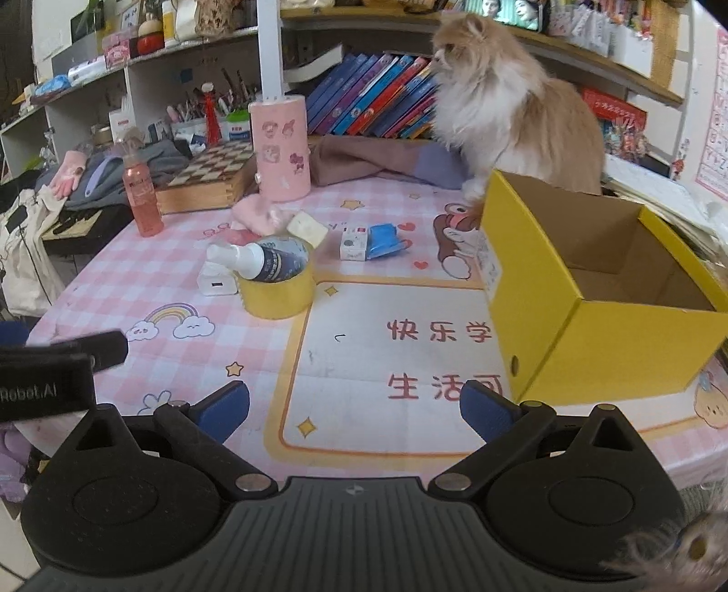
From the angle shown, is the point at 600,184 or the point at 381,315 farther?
the point at 600,184

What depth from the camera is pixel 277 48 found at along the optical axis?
506mm

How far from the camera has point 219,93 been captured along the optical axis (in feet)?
2.510

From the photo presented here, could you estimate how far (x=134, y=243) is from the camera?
1.480ft

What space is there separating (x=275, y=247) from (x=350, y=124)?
0.500m

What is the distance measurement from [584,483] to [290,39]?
865mm

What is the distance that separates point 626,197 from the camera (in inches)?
15.83

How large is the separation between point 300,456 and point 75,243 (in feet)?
1.956

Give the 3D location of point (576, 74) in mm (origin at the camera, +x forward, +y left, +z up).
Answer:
(588, -588, 597)

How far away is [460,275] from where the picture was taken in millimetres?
386

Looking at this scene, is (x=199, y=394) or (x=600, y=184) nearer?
(x=199, y=394)

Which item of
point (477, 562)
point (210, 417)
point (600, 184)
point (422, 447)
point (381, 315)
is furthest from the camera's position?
point (600, 184)

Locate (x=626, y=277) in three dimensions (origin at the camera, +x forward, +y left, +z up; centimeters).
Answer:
(36.8, -39.4, 3.7)

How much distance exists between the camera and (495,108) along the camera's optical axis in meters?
0.391

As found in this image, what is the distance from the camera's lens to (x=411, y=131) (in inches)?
26.78

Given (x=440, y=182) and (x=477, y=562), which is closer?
(x=477, y=562)

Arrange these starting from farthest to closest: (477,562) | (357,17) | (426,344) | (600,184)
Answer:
(357,17) → (600,184) → (426,344) → (477,562)

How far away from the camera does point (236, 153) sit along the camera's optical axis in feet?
1.980

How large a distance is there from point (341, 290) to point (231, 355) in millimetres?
135

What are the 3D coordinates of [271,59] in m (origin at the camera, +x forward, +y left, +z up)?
(0.523, 0.155, 0.471)

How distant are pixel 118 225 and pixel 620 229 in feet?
2.630

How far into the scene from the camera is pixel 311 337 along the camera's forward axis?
12.36 inches

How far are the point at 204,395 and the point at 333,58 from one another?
645 millimetres
